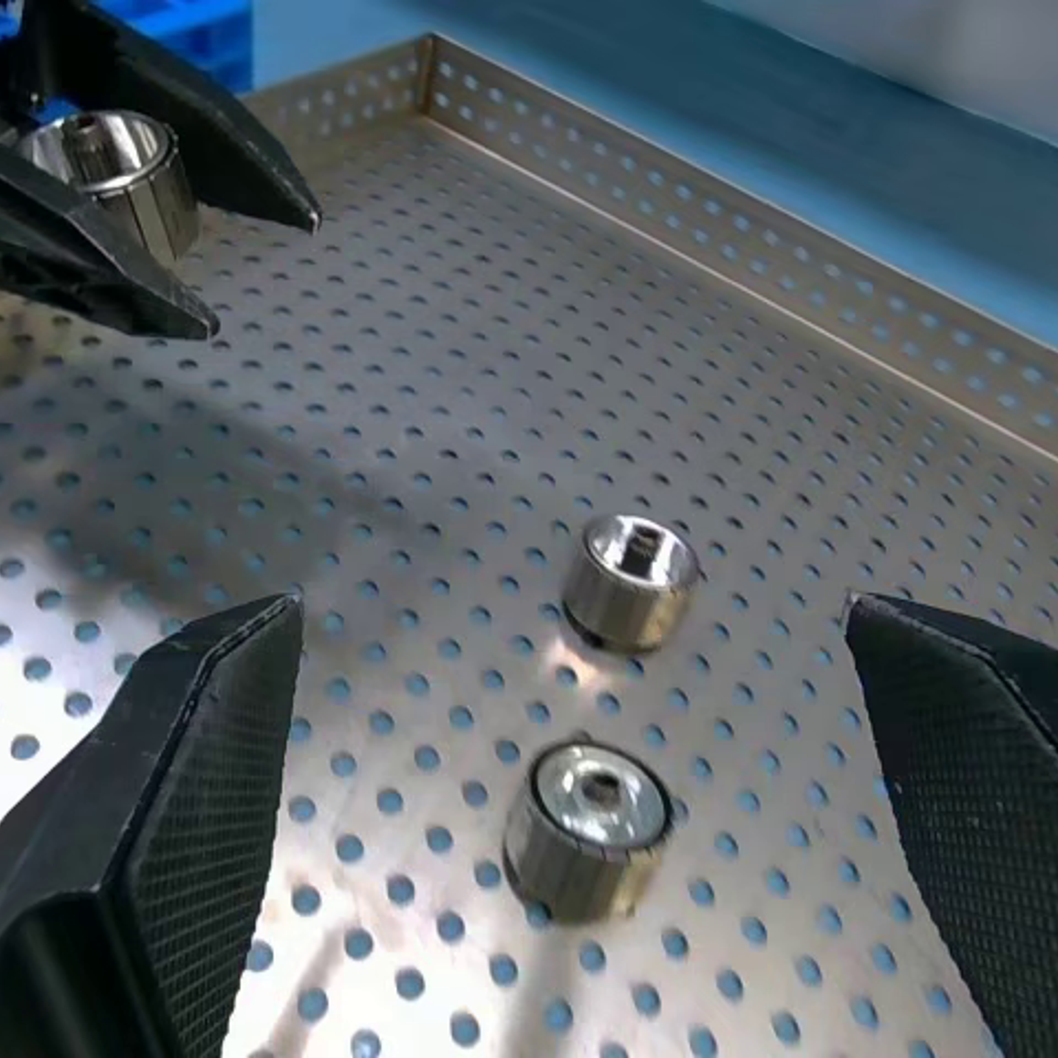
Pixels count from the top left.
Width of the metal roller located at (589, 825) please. 3.3 cm
